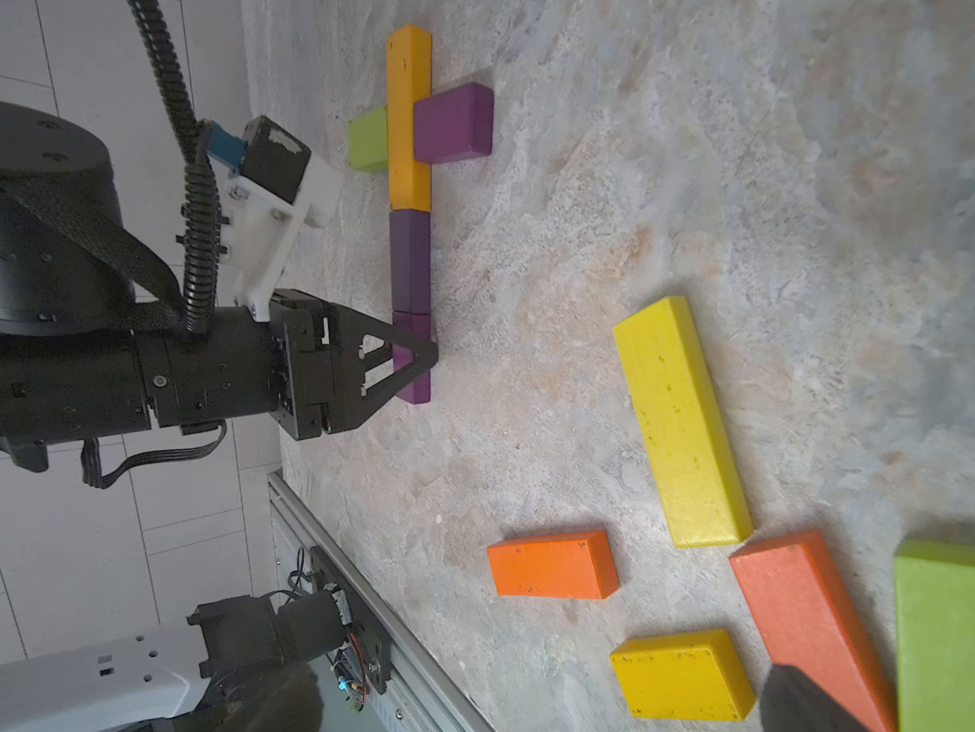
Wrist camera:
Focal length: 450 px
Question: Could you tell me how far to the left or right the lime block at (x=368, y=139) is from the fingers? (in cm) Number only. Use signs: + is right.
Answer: -12.4

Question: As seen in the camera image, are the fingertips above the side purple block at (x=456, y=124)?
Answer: no

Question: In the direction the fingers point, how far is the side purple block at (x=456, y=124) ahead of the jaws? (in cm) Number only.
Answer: 22.8

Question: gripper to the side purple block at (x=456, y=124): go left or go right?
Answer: left

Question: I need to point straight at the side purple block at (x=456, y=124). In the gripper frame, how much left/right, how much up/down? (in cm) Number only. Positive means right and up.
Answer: -4.8, 11.4

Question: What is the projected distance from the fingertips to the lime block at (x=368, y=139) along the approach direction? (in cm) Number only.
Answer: 30.6

